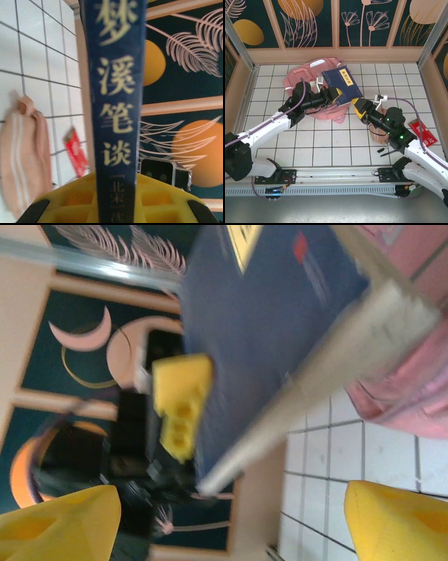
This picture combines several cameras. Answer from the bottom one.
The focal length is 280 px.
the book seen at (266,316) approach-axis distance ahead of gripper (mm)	32
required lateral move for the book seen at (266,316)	right
